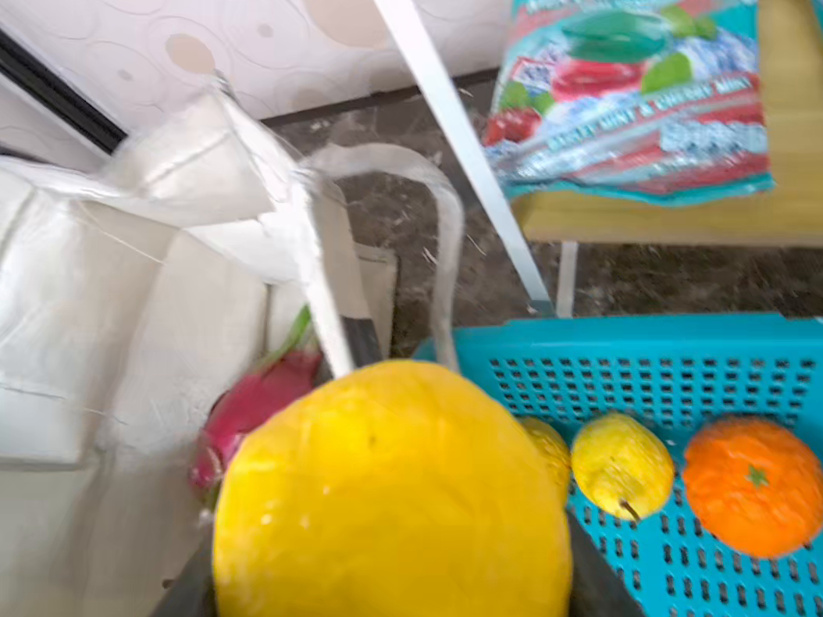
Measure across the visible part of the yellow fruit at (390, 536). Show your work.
Real size ≈ 5.2 cm
Edges: (214, 536), (568, 536)
Size in the image = 568 - 214 = 354 px
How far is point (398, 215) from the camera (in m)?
0.52
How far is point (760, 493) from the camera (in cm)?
26.8
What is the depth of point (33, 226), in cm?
29.9
